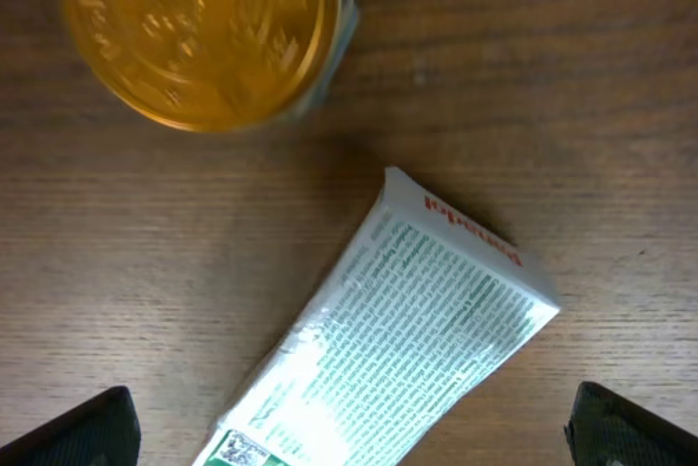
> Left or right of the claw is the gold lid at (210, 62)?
left
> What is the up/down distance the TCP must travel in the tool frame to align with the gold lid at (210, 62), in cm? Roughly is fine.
up by 7
